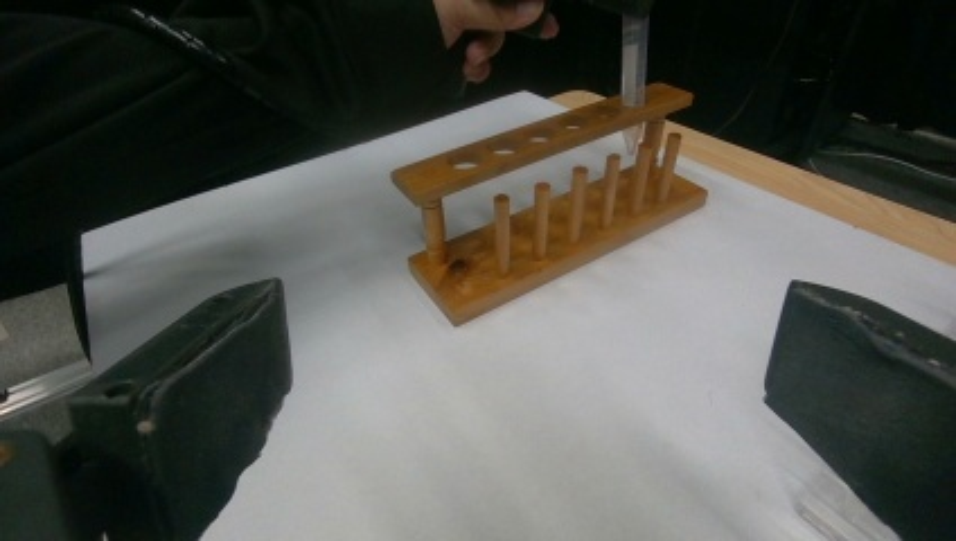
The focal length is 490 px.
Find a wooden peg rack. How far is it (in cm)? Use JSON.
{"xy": [479, 269], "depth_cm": 33.6}
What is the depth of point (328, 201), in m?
0.448
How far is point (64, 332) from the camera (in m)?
1.166
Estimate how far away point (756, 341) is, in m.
0.291
